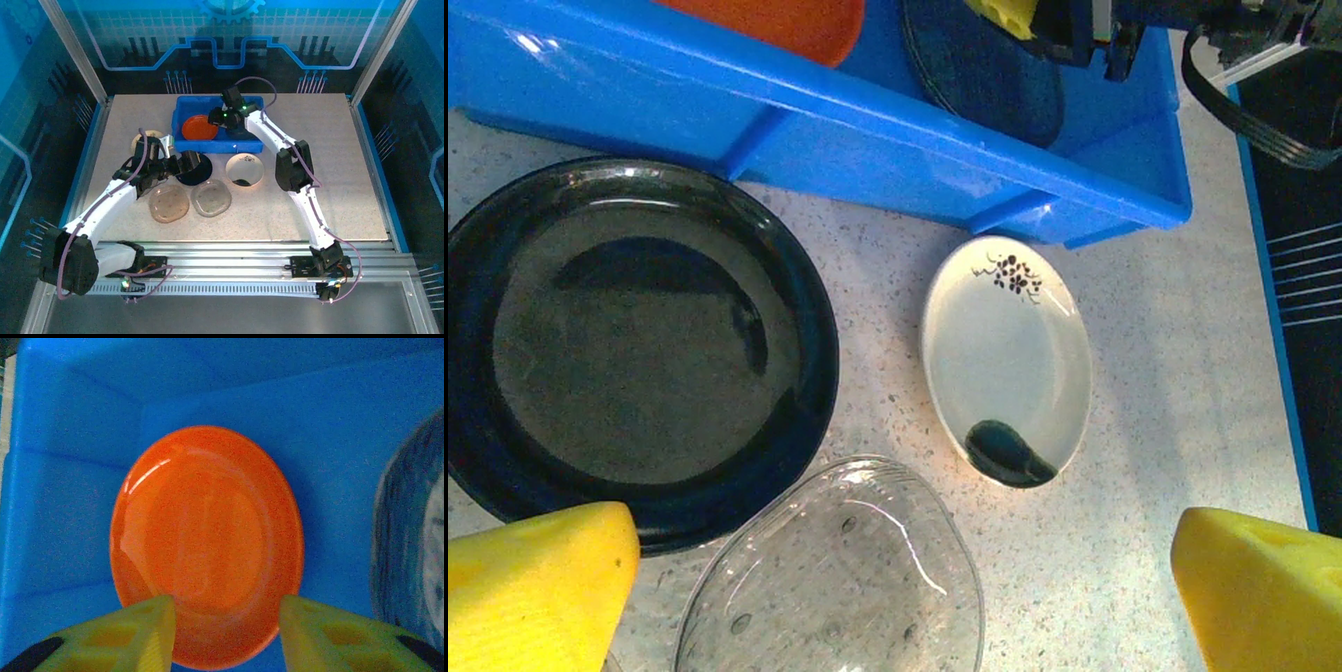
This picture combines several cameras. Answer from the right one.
With respect to the gripper, is the glossy black plate seen at (629, 343) located on the left or on the right? left
